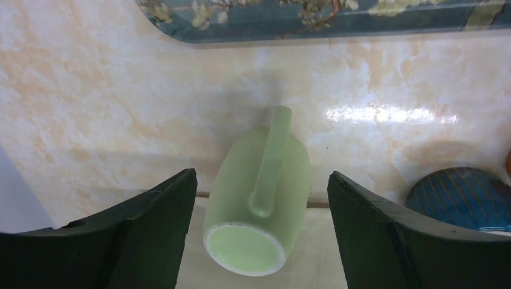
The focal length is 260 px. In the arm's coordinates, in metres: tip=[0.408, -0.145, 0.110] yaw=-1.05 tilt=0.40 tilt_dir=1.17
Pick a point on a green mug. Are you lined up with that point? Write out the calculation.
Green mug: at (260, 191)
Spot straight below the gripper: (270, 152)
Offset right in the image ≈ -0.001 m
Offset up in the image ≈ -0.016 m
Image right, in the arm's axes = (cos(yaw), sin(yaw)) = (cos(-1.05), sin(-1.05)) = (0.498, -0.867)
Image up, in the arm's axes = (-sin(yaw), cos(yaw)) = (0.867, 0.498)
Move = offset right × image right + offset up × image up = -0.001 × (0.498, -0.867) + (-0.016) × (0.867, 0.498) = (-0.014, -0.007) m
New position = tip + move = (0.408, -0.145) + (-0.014, -0.007) = (0.394, -0.152) m
Length of the move = √((-0.014)² + (-0.007)²) = 0.016 m
Lined up (within 0.02 m)? 0.016 < 0.02, so yes
